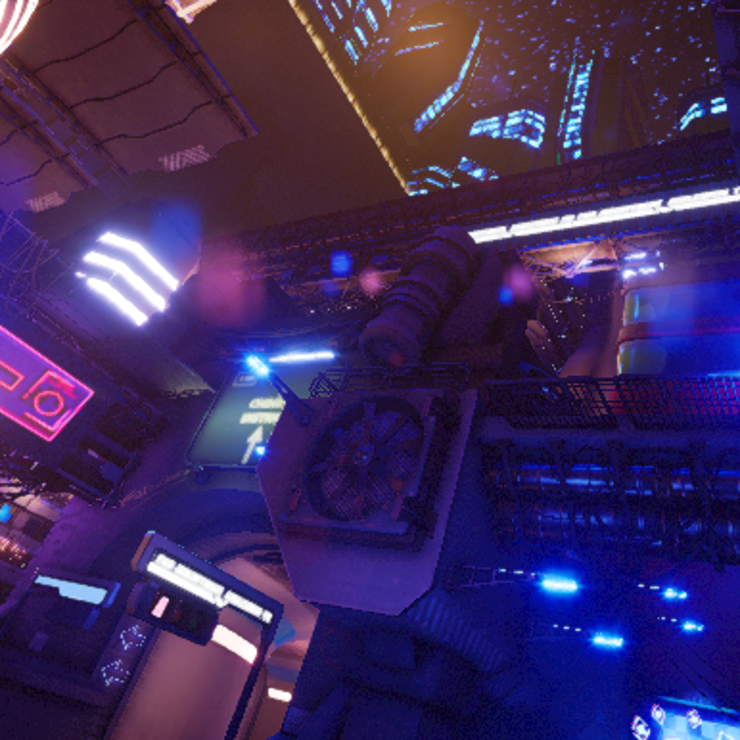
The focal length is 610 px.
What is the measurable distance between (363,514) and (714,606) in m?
22.9

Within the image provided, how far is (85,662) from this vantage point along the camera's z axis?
99.9ft

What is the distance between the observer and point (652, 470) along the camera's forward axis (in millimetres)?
15494

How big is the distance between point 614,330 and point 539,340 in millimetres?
11363

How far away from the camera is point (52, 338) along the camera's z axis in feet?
92.3

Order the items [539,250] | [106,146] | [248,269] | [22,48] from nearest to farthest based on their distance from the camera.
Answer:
[22,48] → [106,146] → [539,250] → [248,269]

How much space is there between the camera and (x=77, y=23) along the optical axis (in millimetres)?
10396

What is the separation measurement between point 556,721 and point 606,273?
145ft

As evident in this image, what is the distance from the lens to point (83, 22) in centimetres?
1032

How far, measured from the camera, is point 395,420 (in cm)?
1804

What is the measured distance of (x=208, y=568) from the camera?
1713 cm

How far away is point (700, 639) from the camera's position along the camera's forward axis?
2965 centimetres

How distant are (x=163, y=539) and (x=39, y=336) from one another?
15.8 m

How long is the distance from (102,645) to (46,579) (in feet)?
16.1

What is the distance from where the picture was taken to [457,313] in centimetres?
2688

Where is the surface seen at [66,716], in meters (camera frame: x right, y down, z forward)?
(-12.29, 13.92, 29.39)

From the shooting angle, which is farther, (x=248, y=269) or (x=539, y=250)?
(x=248, y=269)

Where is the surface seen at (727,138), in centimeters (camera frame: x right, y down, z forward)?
(2687, -1733, 4141)

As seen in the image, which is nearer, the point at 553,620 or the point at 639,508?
the point at 639,508

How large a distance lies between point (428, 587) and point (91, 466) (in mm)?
21792

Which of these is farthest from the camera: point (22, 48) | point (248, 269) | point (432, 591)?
point (248, 269)

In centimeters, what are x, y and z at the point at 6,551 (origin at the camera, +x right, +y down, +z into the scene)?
(-2596, 1251, 5026)

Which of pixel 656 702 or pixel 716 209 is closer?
pixel 656 702
